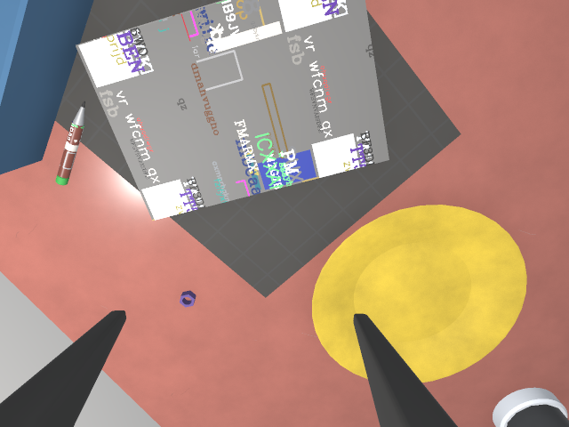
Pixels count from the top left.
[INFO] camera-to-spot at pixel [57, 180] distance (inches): 13.2
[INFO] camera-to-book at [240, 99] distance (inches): 12.0
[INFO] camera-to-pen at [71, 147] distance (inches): 12.8
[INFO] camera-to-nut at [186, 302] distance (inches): 15.7
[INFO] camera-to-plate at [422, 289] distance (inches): 15.6
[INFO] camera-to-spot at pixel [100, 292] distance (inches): 15.6
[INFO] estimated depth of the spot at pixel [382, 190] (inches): 14.0
